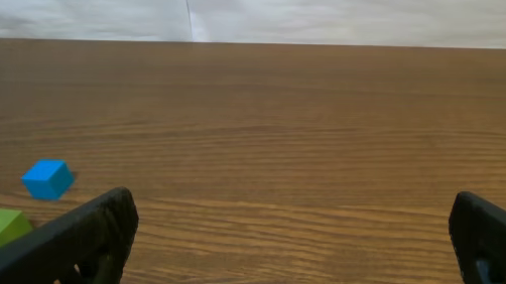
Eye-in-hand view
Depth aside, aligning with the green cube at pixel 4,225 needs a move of 9.1 in left and 5.2 in down.
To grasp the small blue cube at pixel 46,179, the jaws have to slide left.
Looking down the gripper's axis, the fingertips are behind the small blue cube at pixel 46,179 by 6.3 in.
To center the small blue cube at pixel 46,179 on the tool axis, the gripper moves 9.1 in left and 5.2 in down.
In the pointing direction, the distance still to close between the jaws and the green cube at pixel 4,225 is 4.2 in.
